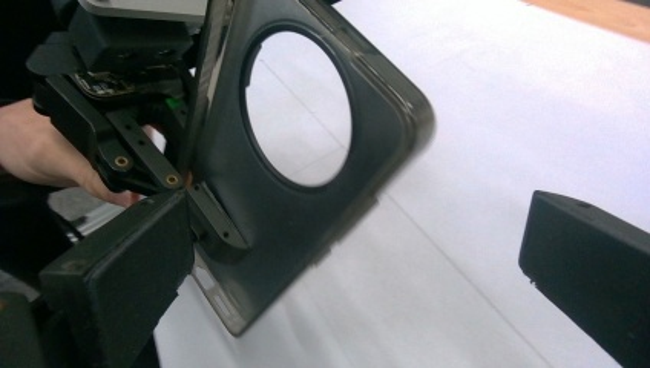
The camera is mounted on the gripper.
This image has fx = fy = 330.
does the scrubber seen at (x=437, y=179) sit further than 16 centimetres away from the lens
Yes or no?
Scrubber not visible
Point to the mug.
Mug not visible
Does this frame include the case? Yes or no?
Yes
